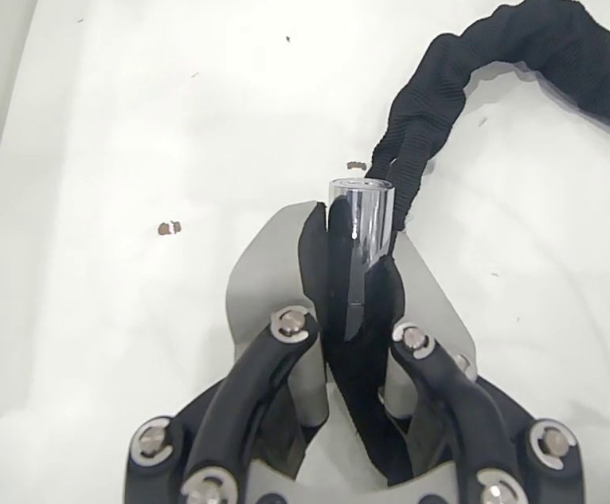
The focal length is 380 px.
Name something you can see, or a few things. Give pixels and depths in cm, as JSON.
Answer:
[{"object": "lock cylinder", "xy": [366, 216], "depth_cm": 11.4}]

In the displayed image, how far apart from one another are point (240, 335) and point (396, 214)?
2.82 inches

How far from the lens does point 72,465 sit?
137 mm

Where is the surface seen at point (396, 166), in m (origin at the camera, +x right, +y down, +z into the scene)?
(0.034, -0.032, 0.138)

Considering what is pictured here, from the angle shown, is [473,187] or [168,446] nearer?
[168,446]

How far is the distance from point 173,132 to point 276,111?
1.81 inches

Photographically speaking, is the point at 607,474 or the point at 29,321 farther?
the point at 29,321

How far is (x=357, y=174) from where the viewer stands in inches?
6.03

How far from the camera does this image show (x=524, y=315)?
0.416 ft

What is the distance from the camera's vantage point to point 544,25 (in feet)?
0.455

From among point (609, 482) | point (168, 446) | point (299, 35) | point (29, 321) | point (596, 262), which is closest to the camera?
point (168, 446)

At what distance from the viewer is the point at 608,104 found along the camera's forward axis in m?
0.135

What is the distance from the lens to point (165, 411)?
0.137 m

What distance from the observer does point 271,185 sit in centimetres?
15.7

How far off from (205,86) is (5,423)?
154 mm

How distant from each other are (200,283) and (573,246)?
142mm

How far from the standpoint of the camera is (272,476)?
0.066 m

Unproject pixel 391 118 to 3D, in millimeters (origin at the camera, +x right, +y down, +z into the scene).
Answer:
(34, -53, 146)
